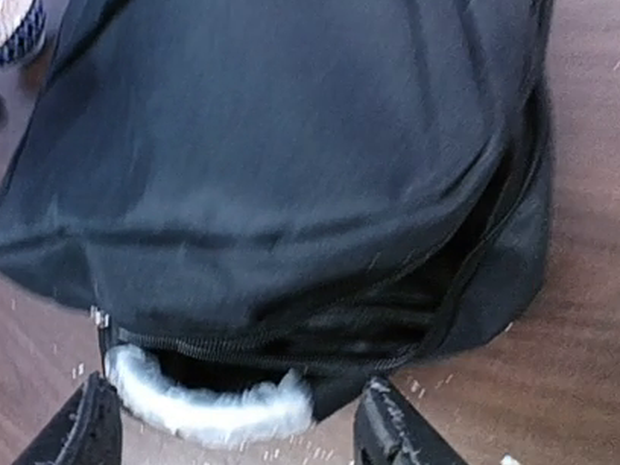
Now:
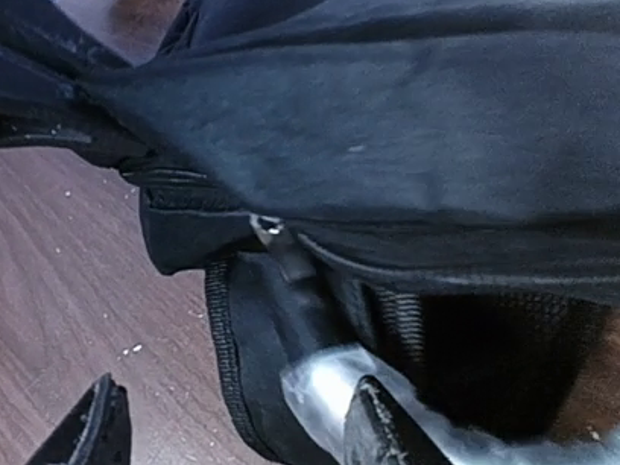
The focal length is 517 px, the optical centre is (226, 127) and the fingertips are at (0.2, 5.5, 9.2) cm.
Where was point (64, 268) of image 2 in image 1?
[21, 318]
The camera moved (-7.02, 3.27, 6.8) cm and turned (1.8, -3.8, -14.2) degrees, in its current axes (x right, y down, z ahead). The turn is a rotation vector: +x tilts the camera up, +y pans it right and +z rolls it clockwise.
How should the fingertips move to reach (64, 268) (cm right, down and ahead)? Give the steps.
Match in image 1: (21, 318)
Lens distortion: too large to triangulate
Depth ≈ 31.1 cm
Right of the camera ≈ -10.4 cm
Down from the camera ≈ 9.0 cm
From the fingertips = (right, down, depth) - fingertips = (-10.4, 9.0, 31.1) - (0.2, 5.5, 9.2) = (-10.6, 3.5, 21.9) cm
If I closed now, would that point be between the fingertips? no
